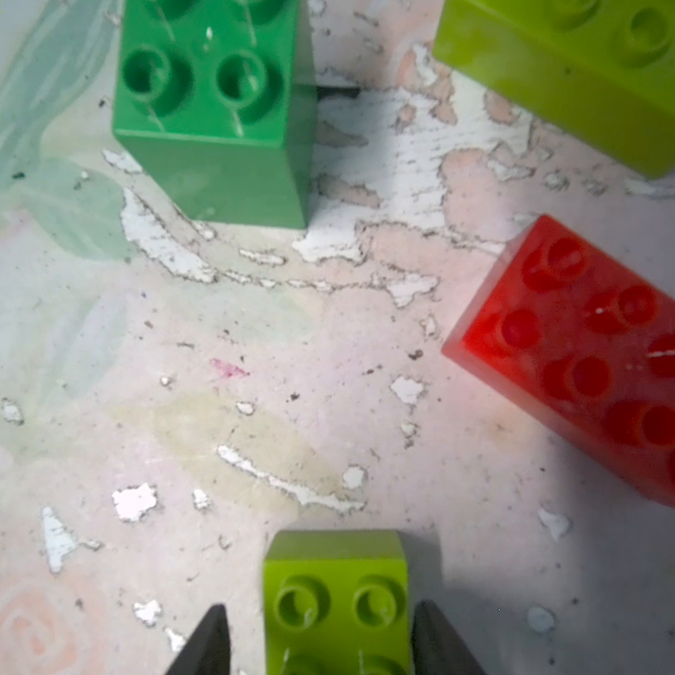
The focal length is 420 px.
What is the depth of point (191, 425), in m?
0.113
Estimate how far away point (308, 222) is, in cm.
11.2
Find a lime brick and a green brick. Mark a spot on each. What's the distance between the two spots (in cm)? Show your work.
Lime brick: pixel (333, 577), depth ~ 9.0 cm
Green brick: pixel (635, 70), depth ~ 8.8 cm
Offset in the image plane ~ 11.9 cm
Depth offset = 9.0 - 8.8 = 0.2 cm
Straight-line distance = sqrt(offset in the image plane**2 + depth offset**2) = sqrt(11.9**2 + 0.2**2) = 11.9 cm
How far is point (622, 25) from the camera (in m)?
0.086
